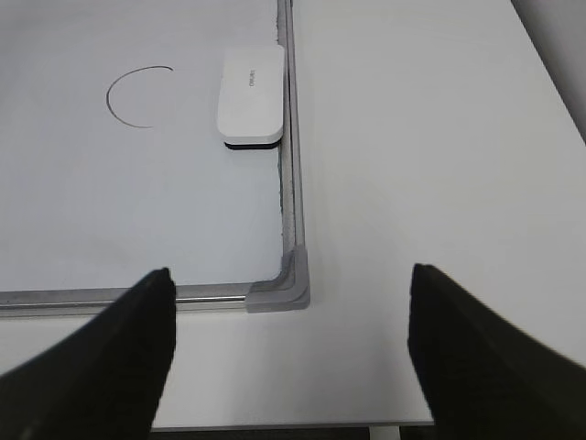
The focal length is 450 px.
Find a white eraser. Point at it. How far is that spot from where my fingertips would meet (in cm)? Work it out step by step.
Where the fingertips would meet: at (290, 297), depth ≈ 12.1 cm
White eraser: at (251, 89), depth ≈ 42.2 cm
Forward = object depth - fingertip depth = 42.2 - 12.1 = 30.1 cm
Right of the fingertips ≈ -4.0 cm
Down from the fingertips ≈ -13.2 cm
Distance = √(forward² + right² + down²) = √(30.1² + (-4.0)² + (-13.2)²) = 33.1 cm
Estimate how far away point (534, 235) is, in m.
0.335
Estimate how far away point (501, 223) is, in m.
0.343
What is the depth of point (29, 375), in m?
0.073
